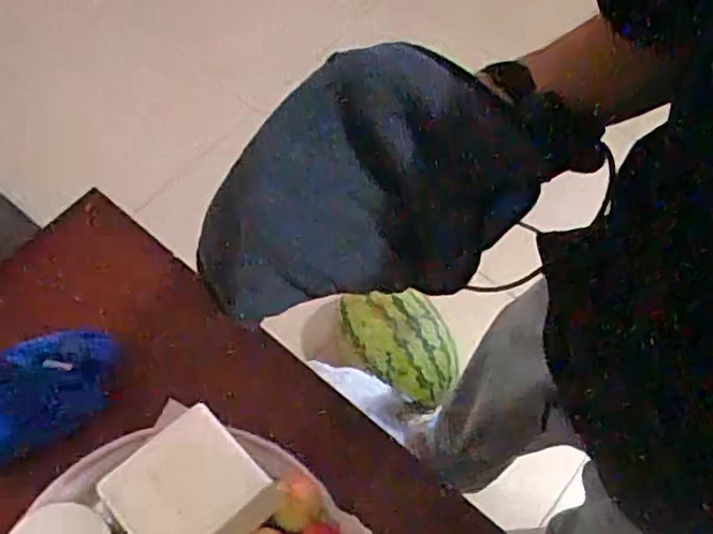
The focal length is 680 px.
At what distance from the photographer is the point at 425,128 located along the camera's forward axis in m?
0.416

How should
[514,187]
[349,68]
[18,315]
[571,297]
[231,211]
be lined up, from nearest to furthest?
[349,68] → [231,211] → [514,187] → [571,297] → [18,315]

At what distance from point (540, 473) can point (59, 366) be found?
0.993 metres

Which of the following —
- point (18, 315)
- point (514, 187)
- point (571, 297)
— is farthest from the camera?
point (18, 315)

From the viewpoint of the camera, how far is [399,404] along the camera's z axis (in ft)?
4.406

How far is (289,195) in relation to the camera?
1.356ft

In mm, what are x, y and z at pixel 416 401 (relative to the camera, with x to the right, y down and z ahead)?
(121, 268, 1351)

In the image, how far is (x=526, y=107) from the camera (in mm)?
436

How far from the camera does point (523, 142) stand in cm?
44.5

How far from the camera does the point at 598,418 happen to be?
1.859 feet

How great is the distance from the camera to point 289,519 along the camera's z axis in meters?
0.629

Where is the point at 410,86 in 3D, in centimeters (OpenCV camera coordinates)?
(3.2, -10.6, 39.3)

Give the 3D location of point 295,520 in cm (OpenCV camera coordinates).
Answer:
(-5.5, 23.4, 63.0)

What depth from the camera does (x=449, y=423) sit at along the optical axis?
3.106 ft

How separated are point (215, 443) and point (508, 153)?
36.4 cm

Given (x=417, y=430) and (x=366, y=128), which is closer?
(x=366, y=128)

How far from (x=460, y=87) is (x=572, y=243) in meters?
0.223

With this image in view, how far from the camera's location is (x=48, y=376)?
0.690 metres

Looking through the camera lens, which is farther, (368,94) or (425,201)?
(425,201)

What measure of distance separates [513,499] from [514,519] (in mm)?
43

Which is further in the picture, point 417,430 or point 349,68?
point 417,430

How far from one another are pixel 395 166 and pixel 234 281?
12.6 cm

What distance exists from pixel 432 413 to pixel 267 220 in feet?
3.326
